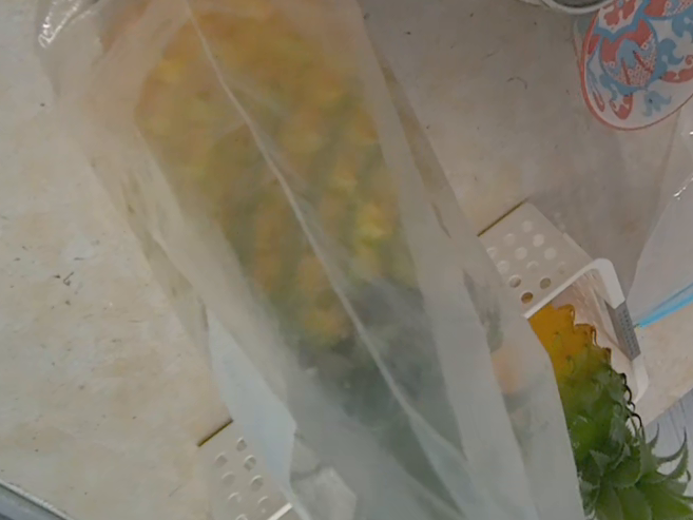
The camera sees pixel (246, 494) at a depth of 47.6 cm.
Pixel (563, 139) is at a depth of 48.1 cm.
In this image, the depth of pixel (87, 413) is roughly 47.2 cm.
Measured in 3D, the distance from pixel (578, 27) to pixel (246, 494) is 32.7 cm.
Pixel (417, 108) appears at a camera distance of 42.1 cm.
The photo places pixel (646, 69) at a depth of 41.0 cm.
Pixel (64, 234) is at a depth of 39.9 cm.
